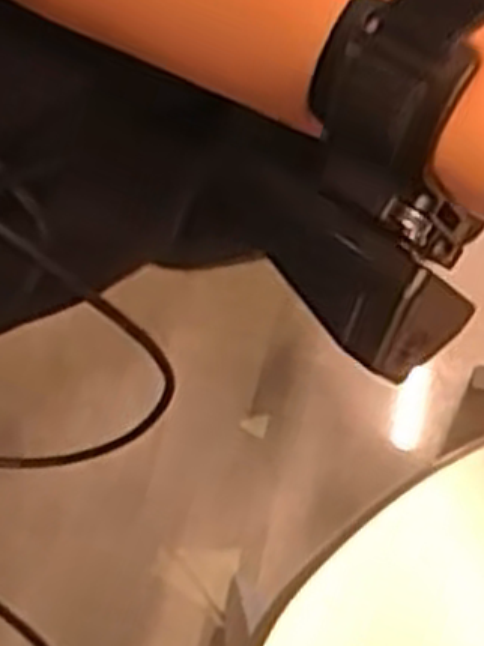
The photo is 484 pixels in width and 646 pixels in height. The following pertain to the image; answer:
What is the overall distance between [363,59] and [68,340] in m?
0.637

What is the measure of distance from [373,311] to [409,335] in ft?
0.035

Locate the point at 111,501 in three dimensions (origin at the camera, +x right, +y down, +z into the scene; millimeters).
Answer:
(-92, 128, 853)

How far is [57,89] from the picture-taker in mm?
378

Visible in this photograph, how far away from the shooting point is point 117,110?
0.376m

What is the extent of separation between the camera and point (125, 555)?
846 millimetres

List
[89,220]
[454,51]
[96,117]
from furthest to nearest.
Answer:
[89,220], [96,117], [454,51]

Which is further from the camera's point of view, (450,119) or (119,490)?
(119,490)

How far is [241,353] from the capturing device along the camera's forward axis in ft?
2.862

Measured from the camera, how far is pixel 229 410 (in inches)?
33.94

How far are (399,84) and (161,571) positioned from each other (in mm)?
634

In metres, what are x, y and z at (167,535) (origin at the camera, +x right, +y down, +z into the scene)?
(-0.052, 0.152, 0.843)

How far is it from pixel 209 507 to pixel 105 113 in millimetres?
508

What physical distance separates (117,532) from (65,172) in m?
0.489

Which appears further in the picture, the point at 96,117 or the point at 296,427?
the point at 296,427

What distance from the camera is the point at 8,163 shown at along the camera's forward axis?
404 mm

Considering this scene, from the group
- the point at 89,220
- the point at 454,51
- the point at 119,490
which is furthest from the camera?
the point at 119,490

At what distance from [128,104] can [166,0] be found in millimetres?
77

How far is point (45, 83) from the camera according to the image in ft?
1.240

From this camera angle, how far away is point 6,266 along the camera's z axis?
0.443 m

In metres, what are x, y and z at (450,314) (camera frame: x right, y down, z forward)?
(0.053, -0.002, 0.288)

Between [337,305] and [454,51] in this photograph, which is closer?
[454,51]

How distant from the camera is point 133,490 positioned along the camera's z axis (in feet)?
2.794
